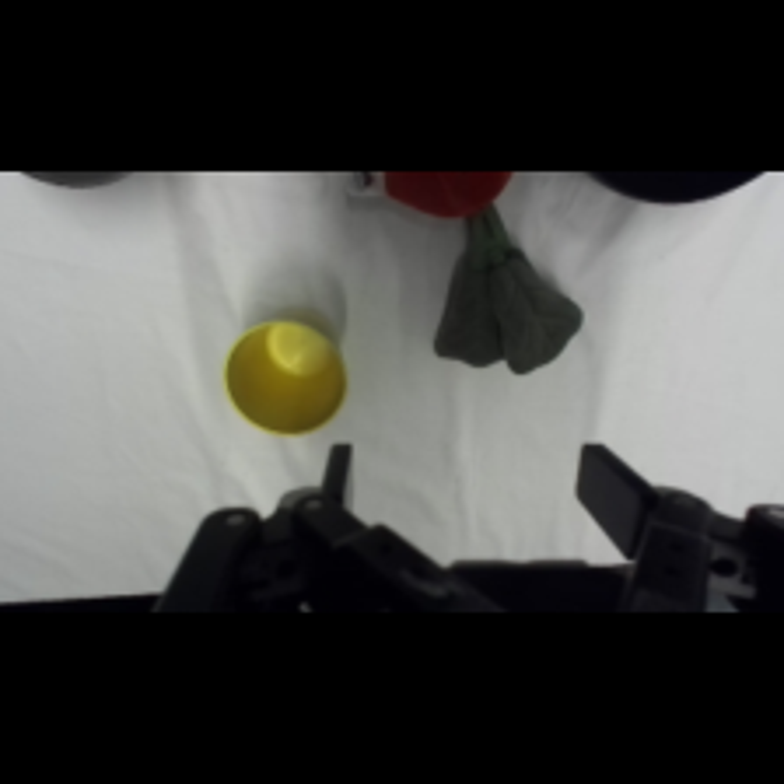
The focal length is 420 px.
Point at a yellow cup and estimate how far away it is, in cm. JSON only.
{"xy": [285, 376], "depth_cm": 34.6}
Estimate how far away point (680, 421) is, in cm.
38.7
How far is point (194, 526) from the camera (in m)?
0.41
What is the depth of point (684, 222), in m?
0.32
